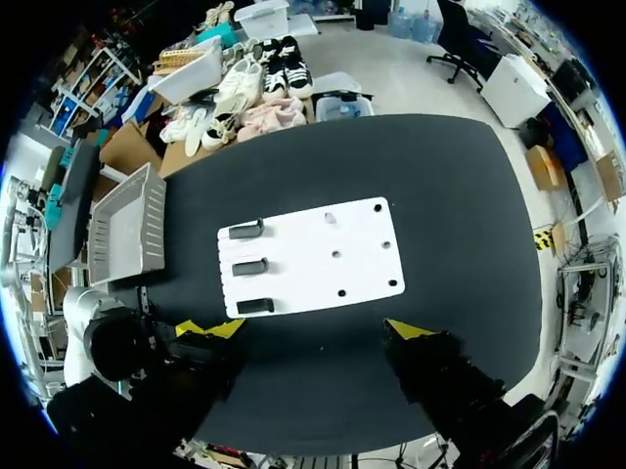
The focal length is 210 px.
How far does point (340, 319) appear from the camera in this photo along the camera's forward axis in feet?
1.018

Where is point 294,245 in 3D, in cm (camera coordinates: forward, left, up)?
(32.6, 3.6, -0.1)

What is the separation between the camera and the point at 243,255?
33.3 centimetres

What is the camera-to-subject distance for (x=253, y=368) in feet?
1.023

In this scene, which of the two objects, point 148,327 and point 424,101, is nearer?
point 148,327

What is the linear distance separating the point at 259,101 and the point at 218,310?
2.618 ft

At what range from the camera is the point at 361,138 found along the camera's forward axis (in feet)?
1.157

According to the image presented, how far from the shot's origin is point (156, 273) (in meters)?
0.361

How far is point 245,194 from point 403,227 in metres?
0.287

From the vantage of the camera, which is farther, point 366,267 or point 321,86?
point 321,86

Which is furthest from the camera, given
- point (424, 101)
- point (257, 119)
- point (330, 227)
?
point (424, 101)

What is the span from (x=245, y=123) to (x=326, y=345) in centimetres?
65.8

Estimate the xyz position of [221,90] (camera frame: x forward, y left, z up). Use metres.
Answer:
(0.607, 0.397, 0.644)

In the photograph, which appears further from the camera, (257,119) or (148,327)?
(257,119)

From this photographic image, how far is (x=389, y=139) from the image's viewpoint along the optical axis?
34.7cm

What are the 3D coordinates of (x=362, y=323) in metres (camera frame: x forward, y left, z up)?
(0.306, -0.071, -0.125)

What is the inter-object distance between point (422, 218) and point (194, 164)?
1.603 feet

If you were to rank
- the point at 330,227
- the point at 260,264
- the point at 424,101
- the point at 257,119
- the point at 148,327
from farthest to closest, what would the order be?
the point at 424,101
the point at 257,119
the point at 330,227
the point at 260,264
the point at 148,327

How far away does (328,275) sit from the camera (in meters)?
0.315

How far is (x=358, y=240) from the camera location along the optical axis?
317mm

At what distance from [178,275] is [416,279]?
1.472 ft

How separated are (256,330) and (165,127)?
3.273 ft

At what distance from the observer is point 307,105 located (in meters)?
0.670
